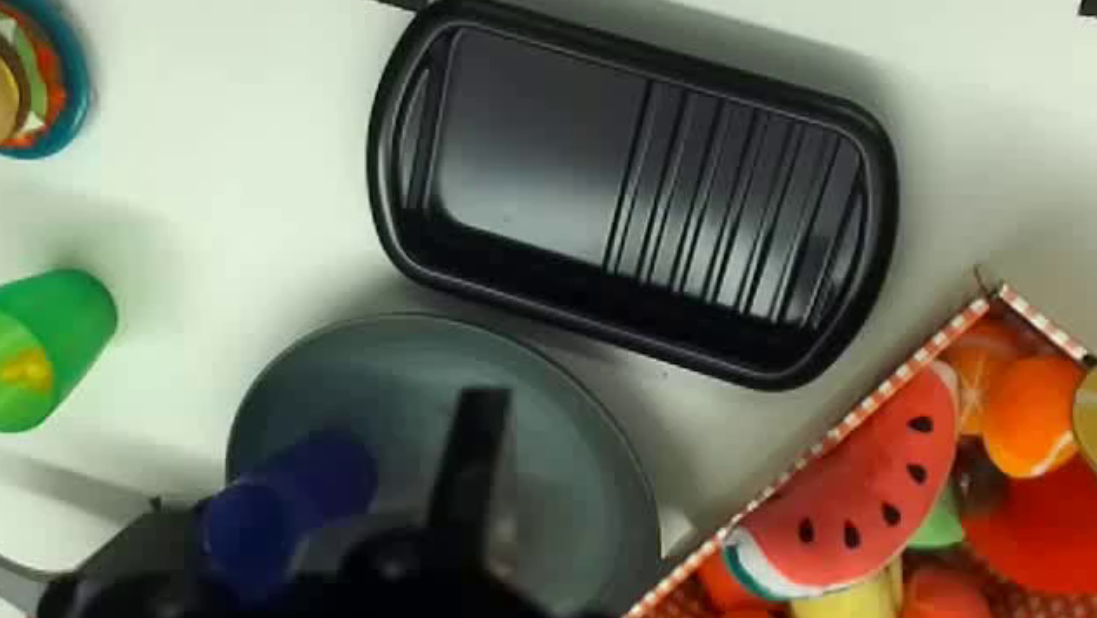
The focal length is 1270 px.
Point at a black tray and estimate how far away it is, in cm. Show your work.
Location: (636, 191)
Endpoints: (372, 121), (884, 268)
Span in pixels = √((884 - 372)² + (268 - 121)²) = 533 px
Physical span ≈ 25.9 cm
Depth = focal length × physical span / span in pixels = 1270 × 25.9 / 533 = 61.7 cm
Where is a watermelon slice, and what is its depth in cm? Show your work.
Location: (835, 521)
Endpoints: (756, 591), (955, 424)
Span in pixels = √((955 - 756)² + (591 - 424)²) = 260 px
Physical span ≈ 11.4 cm
Depth = focal length × physical span / span in pixels = 1270 × 11.4 / 260 = 55.7 cm
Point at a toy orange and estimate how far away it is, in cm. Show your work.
Location: (1028, 400)
Endpoints: (1024, 479), (1038, 356)
Span in pixels = √((1038 - 1024)² + (479 - 356)²) = 124 px
Physical span ≈ 5.3 cm
Depth = focal length × physical span / span in pixels = 1270 × 5.3 / 124 = 54.3 cm
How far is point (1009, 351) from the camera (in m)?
0.58
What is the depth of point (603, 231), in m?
0.66
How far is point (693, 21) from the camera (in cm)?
60.1
